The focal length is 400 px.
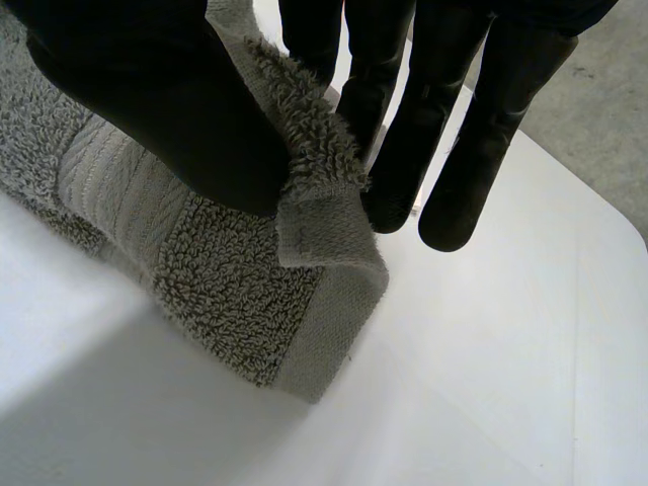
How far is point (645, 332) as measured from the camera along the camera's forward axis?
0.397 metres

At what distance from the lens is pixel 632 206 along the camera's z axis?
0.600m

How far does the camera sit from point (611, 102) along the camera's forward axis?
0.555 metres

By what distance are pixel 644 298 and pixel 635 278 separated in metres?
0.030

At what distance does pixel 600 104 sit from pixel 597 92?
18 mm

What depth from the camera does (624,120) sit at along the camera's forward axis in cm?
55.7

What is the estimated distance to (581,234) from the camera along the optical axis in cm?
46.9

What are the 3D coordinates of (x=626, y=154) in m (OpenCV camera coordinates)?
(0.444, -0.124, 0.574)

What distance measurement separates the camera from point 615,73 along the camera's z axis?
53.8 centimetres

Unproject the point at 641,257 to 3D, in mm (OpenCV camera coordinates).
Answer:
(426, 24, 524)

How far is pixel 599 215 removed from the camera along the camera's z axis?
1.797 ft

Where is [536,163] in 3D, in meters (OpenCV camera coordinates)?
(0.303, -0.107, 0.557)

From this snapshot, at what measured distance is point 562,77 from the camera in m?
0.568

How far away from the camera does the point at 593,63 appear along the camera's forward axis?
543 mm
